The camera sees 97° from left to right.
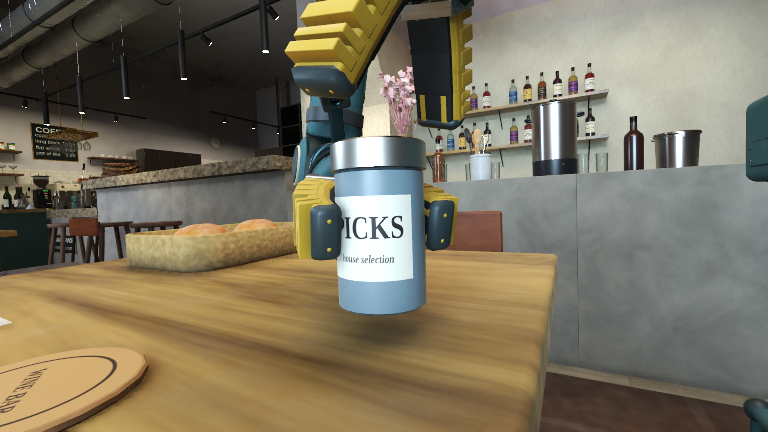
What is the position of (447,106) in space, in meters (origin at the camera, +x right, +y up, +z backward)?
(0.043, 0.074, -0.233)

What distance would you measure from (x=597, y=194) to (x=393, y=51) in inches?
115.21

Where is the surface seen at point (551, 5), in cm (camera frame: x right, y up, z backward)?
(167.5, 210.5, -343.4)

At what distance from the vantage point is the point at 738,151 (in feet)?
9.37

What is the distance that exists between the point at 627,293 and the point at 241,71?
31.607 ft

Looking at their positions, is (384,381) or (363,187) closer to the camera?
(384,381)

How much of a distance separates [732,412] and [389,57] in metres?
3.64

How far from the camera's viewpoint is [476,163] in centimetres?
202.7

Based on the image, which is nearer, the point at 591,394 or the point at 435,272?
the point at 435,272

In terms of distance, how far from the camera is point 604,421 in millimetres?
1244

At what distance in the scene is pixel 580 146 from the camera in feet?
11.11

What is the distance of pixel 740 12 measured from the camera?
9.194ft

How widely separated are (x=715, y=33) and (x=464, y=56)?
4.07m

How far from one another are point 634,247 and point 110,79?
9.22 m

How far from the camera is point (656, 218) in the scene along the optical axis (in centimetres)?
146.2

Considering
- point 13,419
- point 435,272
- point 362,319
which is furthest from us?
point 435,272

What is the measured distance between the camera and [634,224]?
1.50 m

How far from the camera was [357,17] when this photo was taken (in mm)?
146

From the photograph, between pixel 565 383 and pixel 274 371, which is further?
pixel 565 383

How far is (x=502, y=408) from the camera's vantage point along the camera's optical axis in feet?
0.45

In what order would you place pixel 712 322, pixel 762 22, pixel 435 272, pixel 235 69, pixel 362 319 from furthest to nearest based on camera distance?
pixel 235 69 > pixel 762 22 > pixel 712 322 > pixel 435 272 > pixel 362 319

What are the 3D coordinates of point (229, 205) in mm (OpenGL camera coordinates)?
(-1231, 84, -2735)

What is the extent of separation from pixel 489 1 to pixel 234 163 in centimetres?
319.6
